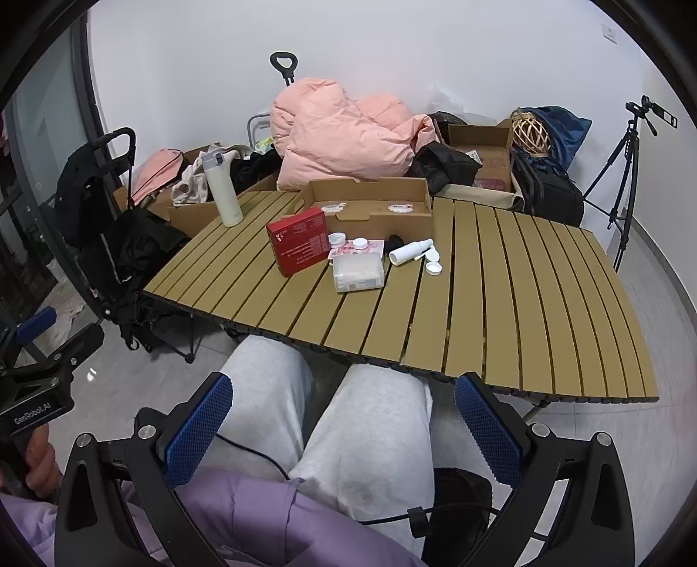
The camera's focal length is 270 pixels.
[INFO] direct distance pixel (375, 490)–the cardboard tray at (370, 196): 65.5 centimetres
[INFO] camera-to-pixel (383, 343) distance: 37.1 centimetres
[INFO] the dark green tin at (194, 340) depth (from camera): not visible
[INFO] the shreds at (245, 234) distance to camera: not found
